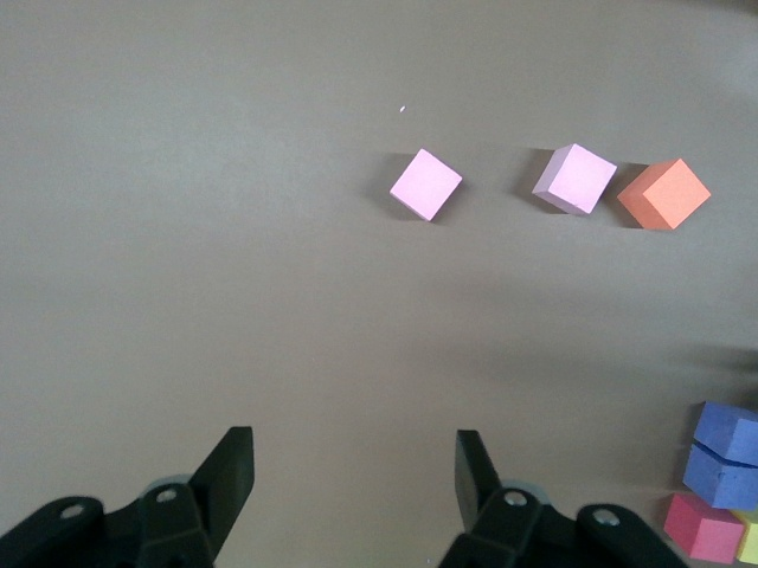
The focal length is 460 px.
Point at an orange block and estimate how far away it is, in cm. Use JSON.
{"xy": [667, 192], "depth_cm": 54.5}
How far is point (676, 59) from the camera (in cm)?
58.1
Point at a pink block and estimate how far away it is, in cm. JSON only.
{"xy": [428, 182], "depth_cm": 54.0}
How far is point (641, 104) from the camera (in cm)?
58.8
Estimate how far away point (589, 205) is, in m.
0.547
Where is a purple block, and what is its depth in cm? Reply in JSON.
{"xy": [575, 178], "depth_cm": 54.2}
